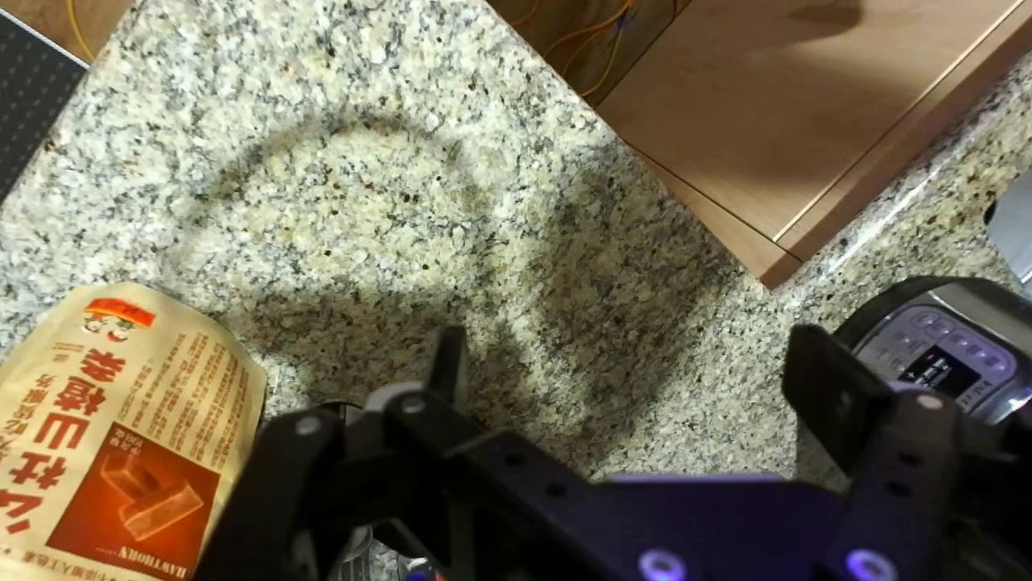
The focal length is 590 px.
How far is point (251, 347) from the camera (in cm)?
46.8
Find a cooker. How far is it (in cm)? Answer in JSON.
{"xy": [944, 346], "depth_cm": 50.8}
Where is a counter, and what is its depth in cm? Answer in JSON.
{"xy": [387, 218], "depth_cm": 44.5}
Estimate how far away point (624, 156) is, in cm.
47.0
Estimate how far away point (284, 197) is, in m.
0.419
